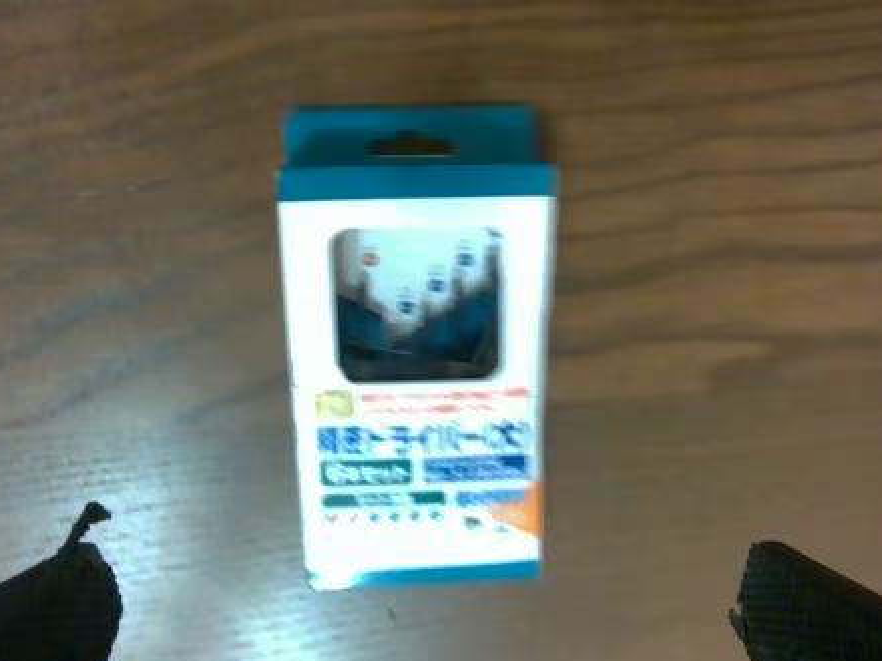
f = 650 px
Prompt: how far forward along the tool axis is the small screwdriver box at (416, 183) relative to the finger tips
Give it in cm. Number only.
Response: 11.2

Prompt: how far left-right is the small screwdriver box relative to the hand
Give it in cm.
Response: left: 0.2

